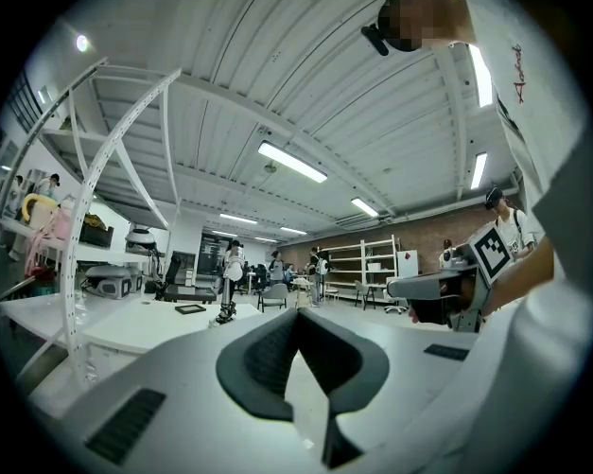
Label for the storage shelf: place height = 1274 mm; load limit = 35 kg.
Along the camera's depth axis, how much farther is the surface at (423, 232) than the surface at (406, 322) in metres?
1.27
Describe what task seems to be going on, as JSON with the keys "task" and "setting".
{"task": "unclear; no object is being handled by the gripper", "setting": "large indoor workspace with shelves and several people"}
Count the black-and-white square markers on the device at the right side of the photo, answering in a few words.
One clearly visible marker.
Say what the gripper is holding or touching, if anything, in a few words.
Nothing that can be seen.
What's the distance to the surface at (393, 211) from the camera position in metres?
3.97
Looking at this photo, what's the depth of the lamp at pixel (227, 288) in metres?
0.60
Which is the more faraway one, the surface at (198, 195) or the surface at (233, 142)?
surface at (198, 195)
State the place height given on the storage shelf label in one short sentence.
The place height on the label is 1274 mm.
